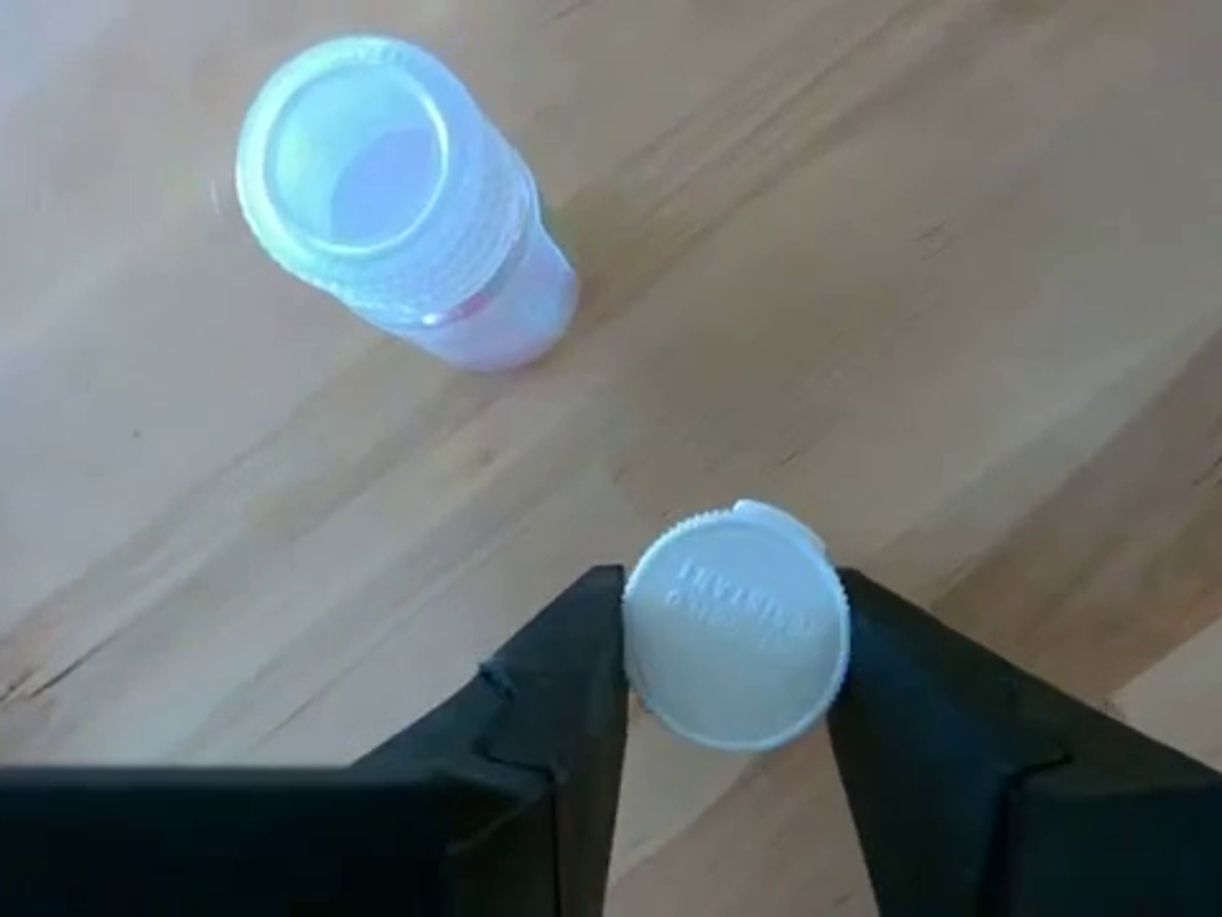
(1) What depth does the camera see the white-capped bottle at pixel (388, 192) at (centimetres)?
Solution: Looks like 10.5 cm.
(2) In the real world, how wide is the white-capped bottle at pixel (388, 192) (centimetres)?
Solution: I'd say 3.0 cm.
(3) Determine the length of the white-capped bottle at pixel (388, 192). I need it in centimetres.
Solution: Probably 6.2 cm.
